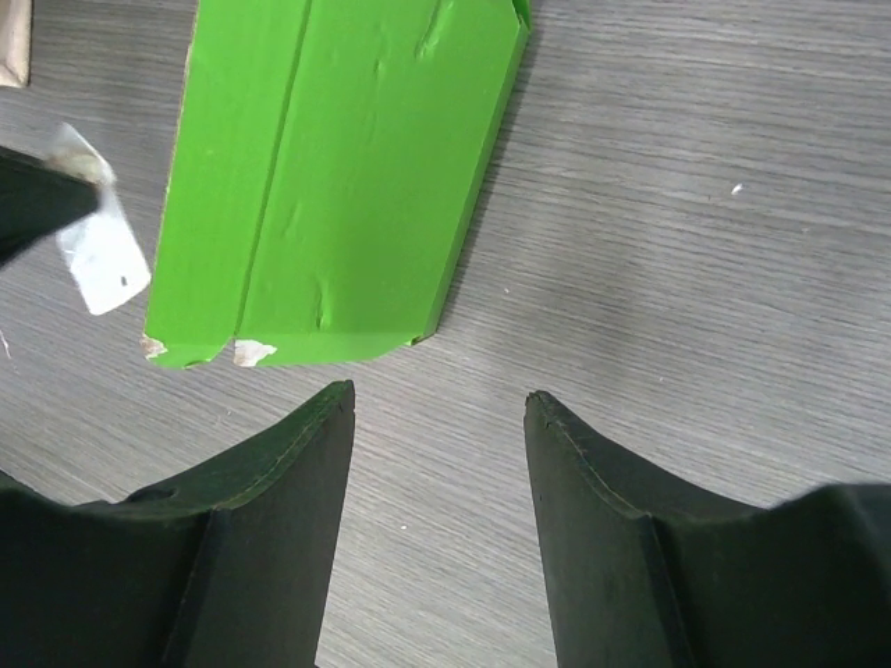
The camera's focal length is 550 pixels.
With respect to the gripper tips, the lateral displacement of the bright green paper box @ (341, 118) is 1.1 inches to the left.
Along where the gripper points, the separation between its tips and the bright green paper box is 2.5 inches.
